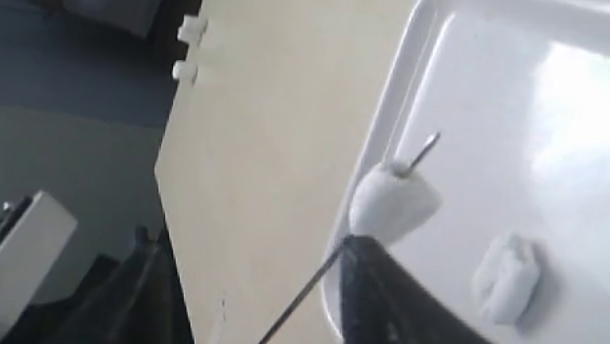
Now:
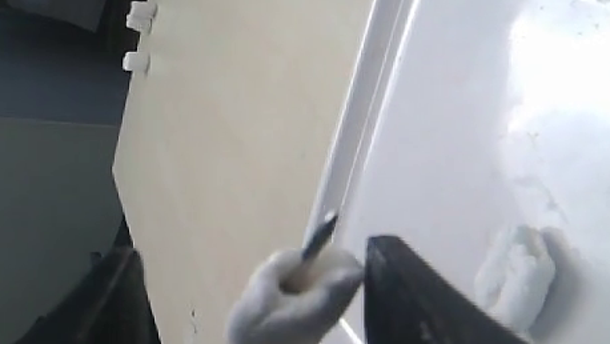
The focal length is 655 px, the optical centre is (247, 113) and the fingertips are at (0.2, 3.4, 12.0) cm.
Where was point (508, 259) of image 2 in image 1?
[500, 262]
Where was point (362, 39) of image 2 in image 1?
[389, 72]
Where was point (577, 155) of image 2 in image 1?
[564, 179]
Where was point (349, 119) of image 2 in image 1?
[374, 141]
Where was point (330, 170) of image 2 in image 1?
[354, 185]
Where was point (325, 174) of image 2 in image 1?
[350, 188]
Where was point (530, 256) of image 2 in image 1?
[518, 261]
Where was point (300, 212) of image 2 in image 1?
[327, 217]
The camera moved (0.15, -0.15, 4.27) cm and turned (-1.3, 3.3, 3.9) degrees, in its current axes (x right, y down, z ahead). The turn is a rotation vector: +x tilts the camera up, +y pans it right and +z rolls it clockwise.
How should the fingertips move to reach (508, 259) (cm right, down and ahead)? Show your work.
Same point in image 1: (500, 262)
Lens distortion: small
With the camera's turn undone = (500, 262) rotated by (1.3, -3.3, -3.9) degrees = (465, 228)
Disparity in x = 465 - 508 = -43 px
Pixels from centre = 465 - 247 = 218 px
Depth = (focal length * move right - pixels from centre * move ahead) / disparity = (655 * 0.15 - 218 * 4.27) / (-43) = (98.25 - 930.86) / (-43) = -832.61 / (-43) = 19.4 cm
Right of the camera = (x - centre x) * depth / focal length = (508 - 247) * 19.4 / 655 = 7.7 cm
Down from the camera = (y - centre y) * depth / focal length = (259 - 113) * 19.4 / 655 = 4.3 cm
Offset = (right, down, depth) - fingertips = (7.7, 4.3, 19.4) - (0.2, 3.4, 12.0) = (7.5, 0.9, 7.4) cm
If I closed now, would that point be between the fingertips? no
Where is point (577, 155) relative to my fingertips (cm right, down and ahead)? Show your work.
Same point in image 1: (564, 179)
Lens distortion: small
With the camera's turn undone = (564, 179) rotated by (1.3, -3.3, -3.9) degrees = (521, 143)
Disparity in x = 521 - 577 = -56 px
Pixels from centre = 521 - 247 = 274 px
Depth = (focal length * move right - pixels from centre * move ahead) / disparity = (655 * 0.15 - 274 * 4.27) / (-56) = (98.25 - 1169.98) / (-56) = -1071.73 / (-56) = 19.1 cm
Right of the camera = (x - centre x) * depth / focal length = (577 - 247) * 19.1 / 655 = 9.6 cm
Down from the camera = (y - centre y) * depth / focal length = (155 - 113) * 19.1 / 655 = 1.2 cm
Offset = (right, down, depth) - fingertips = (9.6, 1.2, 19.1) - (0.2, 3.4, 12.0) = (9.4, -2.2, 7.1) cm
If I closed now, would that point be between the fingertips? no
